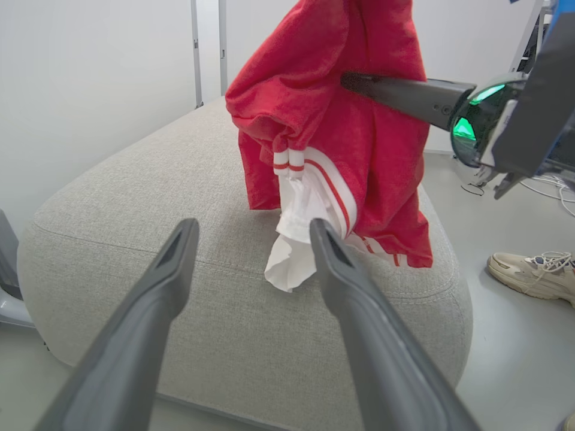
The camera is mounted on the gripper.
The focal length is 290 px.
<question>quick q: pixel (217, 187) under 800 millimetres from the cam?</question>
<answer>yes</answer>
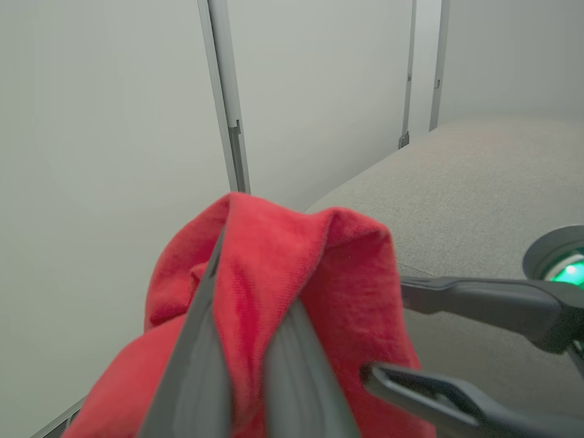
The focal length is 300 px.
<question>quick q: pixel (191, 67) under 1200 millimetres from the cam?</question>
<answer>yes</answer>
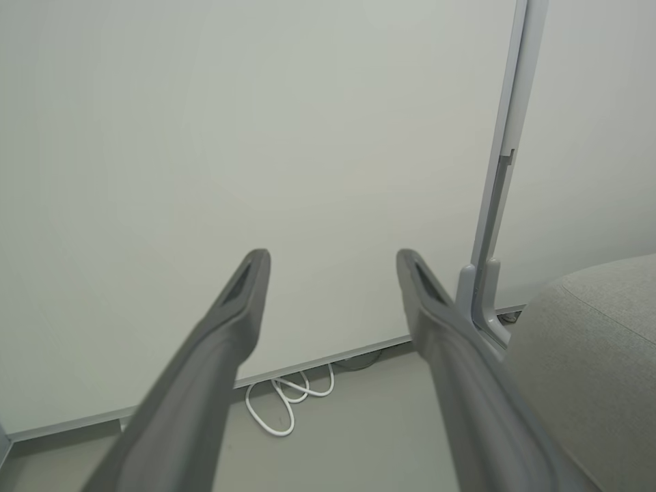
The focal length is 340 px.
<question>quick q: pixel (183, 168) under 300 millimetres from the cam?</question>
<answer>no</answer>
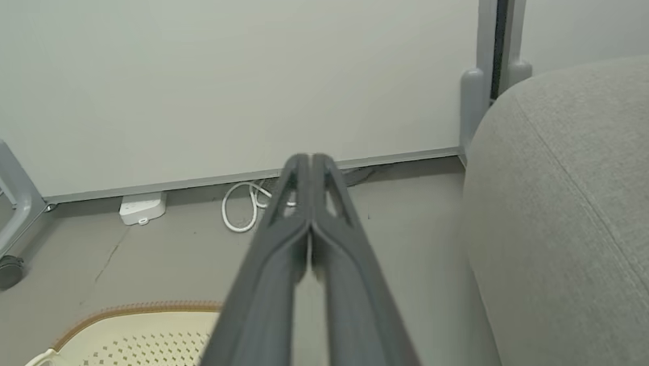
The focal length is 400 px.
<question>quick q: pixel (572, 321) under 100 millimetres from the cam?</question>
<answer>no</answer>
